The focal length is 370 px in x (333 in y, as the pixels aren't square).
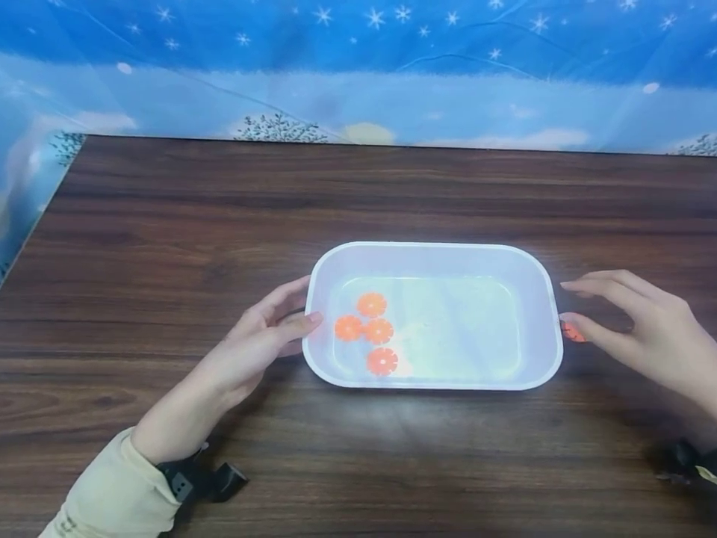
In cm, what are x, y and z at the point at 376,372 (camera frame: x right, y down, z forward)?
(2.0, 12.2, 39.6)

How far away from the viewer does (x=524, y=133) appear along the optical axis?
0.504m

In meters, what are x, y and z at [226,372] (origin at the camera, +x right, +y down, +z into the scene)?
(-0.101, 0.089, 0.300)

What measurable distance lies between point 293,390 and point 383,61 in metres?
0.421

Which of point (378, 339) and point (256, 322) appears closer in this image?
point (256, 322)

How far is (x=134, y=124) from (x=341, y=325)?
0.435 m

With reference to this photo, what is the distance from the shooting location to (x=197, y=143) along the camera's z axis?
566 mm

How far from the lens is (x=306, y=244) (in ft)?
1.556

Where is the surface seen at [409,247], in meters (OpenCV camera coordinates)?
(0.057, -0.026, 0.411)

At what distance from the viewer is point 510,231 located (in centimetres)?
46.2

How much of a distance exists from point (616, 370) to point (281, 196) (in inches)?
18.16

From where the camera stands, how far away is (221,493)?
33.4 centimetres

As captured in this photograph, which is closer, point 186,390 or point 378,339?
point 186,390

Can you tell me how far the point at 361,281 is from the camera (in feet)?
1.413

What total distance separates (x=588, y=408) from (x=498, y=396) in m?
0.093

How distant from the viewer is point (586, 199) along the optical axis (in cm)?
48.2

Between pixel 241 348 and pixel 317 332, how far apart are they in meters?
0.113

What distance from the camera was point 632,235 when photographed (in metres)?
0.446

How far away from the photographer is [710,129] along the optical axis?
0.472 meters

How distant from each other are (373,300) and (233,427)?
0.662ft
